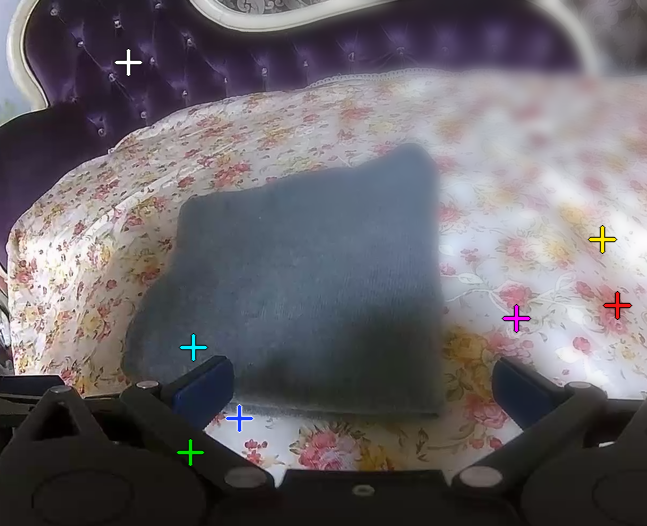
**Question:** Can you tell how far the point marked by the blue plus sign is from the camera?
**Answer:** Around 0.213m

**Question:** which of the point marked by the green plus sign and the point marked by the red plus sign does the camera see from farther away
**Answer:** The point marked by the red plus sign

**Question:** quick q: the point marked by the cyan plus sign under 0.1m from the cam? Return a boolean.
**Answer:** False

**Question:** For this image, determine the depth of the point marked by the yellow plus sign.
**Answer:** Around 0.289m

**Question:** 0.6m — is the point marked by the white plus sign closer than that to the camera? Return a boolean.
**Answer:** False

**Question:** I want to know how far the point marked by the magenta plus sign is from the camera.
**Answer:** Around 0.223m

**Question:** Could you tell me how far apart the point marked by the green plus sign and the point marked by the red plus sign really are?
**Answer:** Around 0.274m

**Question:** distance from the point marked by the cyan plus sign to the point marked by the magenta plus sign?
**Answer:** Around 0.190m

